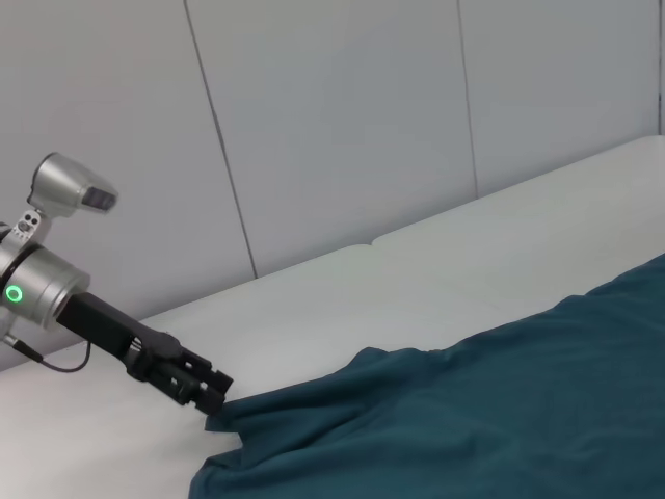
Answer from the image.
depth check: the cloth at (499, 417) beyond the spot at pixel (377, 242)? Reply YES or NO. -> NO
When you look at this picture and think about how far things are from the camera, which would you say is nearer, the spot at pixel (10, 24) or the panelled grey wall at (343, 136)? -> That's the spot at pixel (10, 24).
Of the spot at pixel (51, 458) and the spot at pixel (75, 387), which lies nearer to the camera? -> Looks like the spot at pixel (51, 458).
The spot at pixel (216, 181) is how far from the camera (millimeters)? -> About 795 mm from the camera.
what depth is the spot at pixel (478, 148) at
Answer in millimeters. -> About 968 mm from the camera.
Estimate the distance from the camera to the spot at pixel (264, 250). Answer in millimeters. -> I'd estimate 855 mm.
